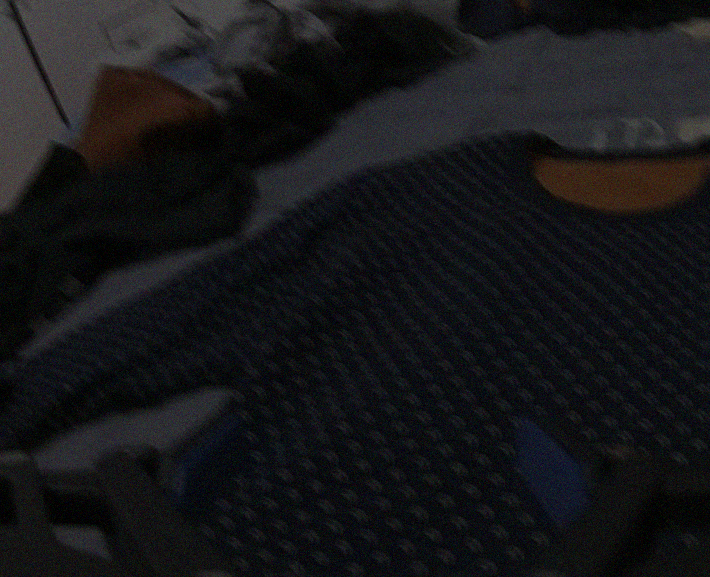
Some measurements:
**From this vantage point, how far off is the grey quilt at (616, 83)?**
about 56.1cm

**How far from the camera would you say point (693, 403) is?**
about 23.8cm

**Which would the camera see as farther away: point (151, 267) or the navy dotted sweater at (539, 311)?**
point (151, 267)

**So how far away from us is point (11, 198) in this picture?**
about 175.4cm

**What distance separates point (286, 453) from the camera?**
about 28.9cm

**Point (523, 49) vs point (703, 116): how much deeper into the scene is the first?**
about 27.4cm

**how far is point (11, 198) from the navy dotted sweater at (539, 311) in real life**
about 199.9cm

